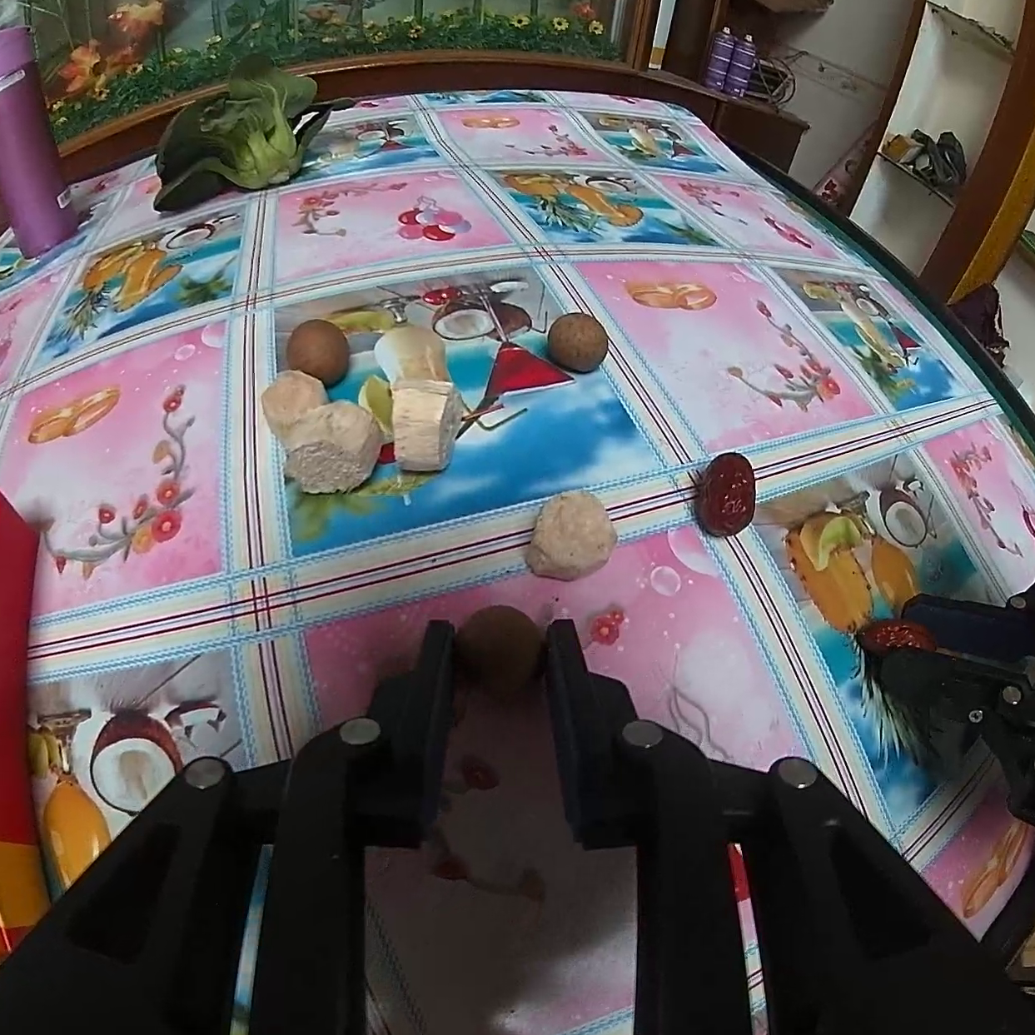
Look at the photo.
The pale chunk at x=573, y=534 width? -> 23 millimetres.
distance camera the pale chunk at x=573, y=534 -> 136 millimetres.
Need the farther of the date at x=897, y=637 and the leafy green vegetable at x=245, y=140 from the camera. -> The leafy green vegetable.
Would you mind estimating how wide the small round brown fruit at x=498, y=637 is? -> 22 millimetres.
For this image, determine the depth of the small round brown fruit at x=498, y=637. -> 116 millimetres.
